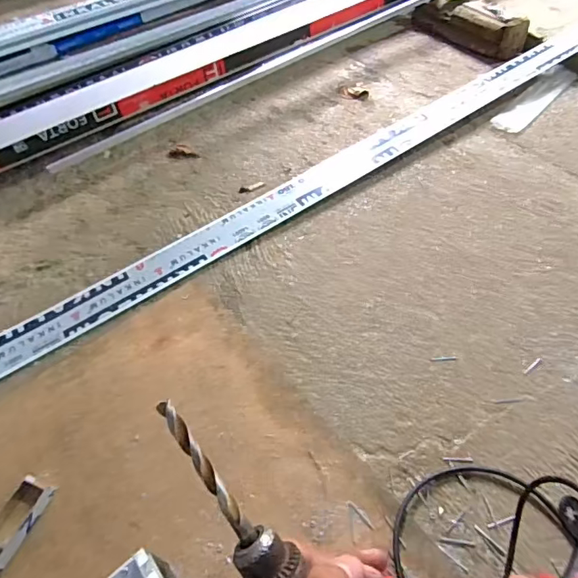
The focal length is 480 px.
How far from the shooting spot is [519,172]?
83.2 centimetres

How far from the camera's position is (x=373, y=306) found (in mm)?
712

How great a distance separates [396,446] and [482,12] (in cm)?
97.9

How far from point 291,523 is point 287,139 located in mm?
699

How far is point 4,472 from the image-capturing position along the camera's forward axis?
0.62 metres

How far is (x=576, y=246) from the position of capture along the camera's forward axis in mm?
730

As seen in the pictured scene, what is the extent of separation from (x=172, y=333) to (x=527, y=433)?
18.94 inches

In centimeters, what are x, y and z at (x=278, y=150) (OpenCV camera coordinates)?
(-2.0, -27.9, 94.8)

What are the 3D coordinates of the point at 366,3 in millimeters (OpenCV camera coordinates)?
(194, -718, 1130)

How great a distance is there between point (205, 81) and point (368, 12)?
0.46 meters

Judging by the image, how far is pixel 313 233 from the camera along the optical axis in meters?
0.81

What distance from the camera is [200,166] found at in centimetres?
94.2

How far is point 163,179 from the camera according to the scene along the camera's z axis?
36.49 inches

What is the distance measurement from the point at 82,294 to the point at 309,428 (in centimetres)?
41.0

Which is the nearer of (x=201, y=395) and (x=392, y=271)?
(x=201, y=395)

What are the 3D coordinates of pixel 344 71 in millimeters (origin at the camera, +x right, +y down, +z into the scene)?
(131, -510, 1072)

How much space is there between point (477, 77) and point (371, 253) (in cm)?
53.9

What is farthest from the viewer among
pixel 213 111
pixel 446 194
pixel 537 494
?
pixel 213 111

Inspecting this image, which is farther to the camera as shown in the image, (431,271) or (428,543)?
(431,271)

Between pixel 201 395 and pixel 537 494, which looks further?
pixel 201 395

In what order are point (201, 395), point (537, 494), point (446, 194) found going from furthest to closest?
1. point (446, 194)
2. point (201, 395)
3. point (537, 494)

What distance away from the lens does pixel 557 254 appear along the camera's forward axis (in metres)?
0.73

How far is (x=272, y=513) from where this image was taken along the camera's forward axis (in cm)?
54.4
